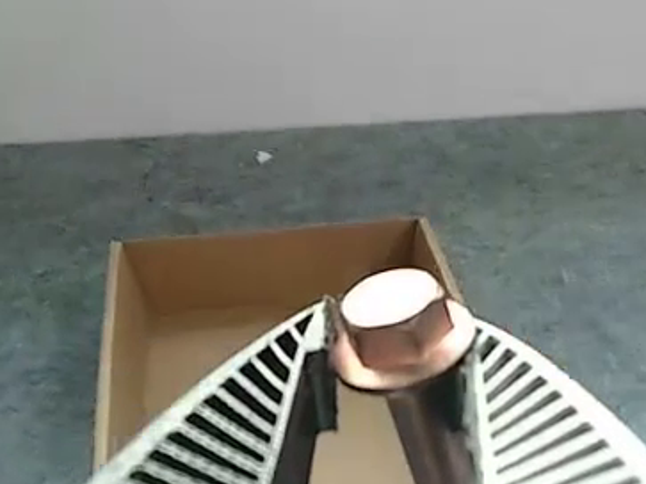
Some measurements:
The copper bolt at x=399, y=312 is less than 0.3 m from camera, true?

yes

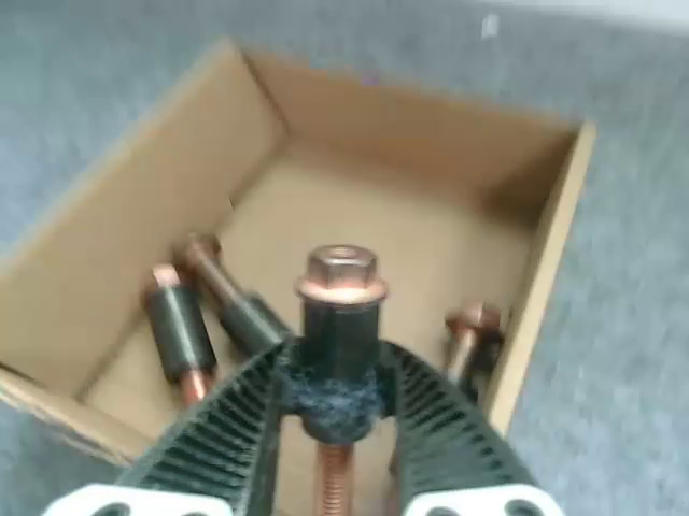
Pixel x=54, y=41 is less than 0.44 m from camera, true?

yes

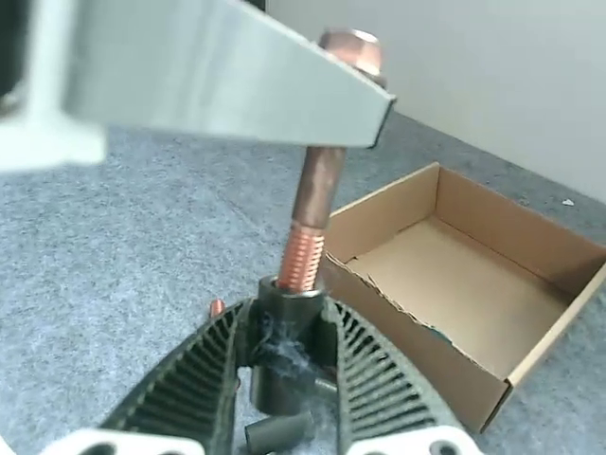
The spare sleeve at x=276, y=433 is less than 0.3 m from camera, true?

yes

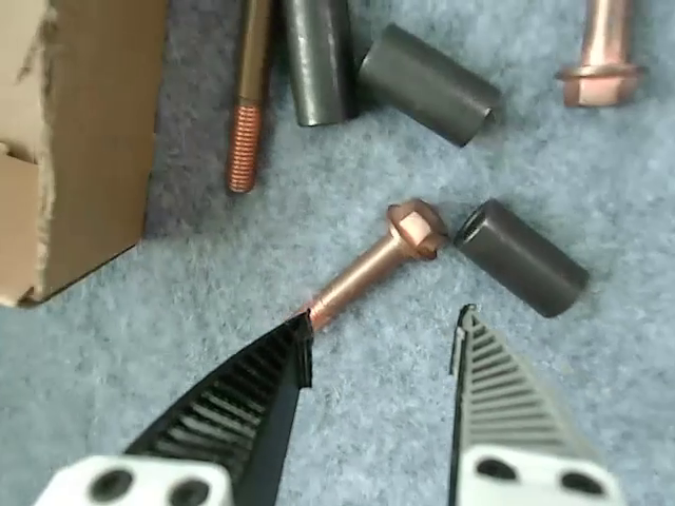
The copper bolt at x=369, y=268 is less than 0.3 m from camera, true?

yes

